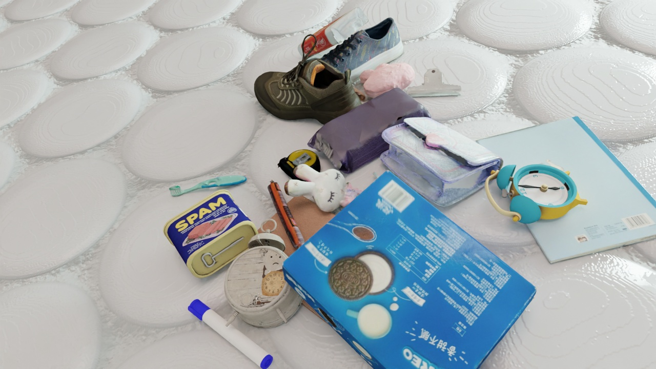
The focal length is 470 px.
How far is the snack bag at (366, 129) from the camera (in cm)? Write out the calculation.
Edge pixels: (325, 155), (419, 102)
Actual span ≈ 18.6 cm
Span in the image = √((419 - 325)² + (155 - 102)²) = 108 px
Distance = focal length × actual span / span in the image = 470 × 18.6 / 108 = 80.9 cm
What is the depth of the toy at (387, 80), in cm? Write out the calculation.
Edge pixels: (363, 85), (414, 71)
Actual span ≈ 10.4 cm
Span in the image = √((414 - 363)² + (85 - 71)²) = 53 px
Distance = focal length × actual span / span in the image = 470 × 10.4 / 53 = 92.2 cm
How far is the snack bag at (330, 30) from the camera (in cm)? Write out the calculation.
Edge pixels: (304, 52), (364, 13)
Actual span ≈ 14.4 cm
Span in the image = √((364 - 304)² + (52 - 13)²) = 72 px
Distance = focal length × actual span / span in the image = 470 × 14.4 / 72 = 94.0 cm
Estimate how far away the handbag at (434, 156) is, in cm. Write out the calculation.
Edge pixels: (388, 128), (478, 190)
Actual span ≈ 17.2 cm
Span in the image = √((478 - 388)² + (190 - 128)²) = 109 px
Distance = focal length × actual span / span in the image = 470 × 17.2 / 109 = 74.2 cm
